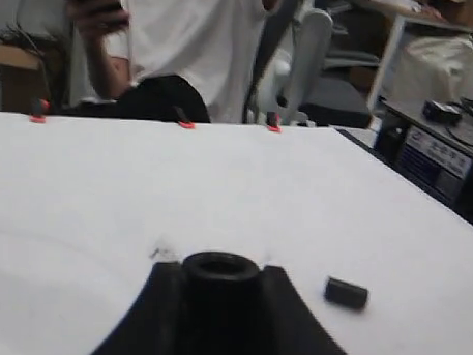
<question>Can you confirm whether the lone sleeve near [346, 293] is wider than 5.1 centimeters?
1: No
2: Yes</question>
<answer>1: No</answer>
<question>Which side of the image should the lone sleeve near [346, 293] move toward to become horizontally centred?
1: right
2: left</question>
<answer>2: left</answer>
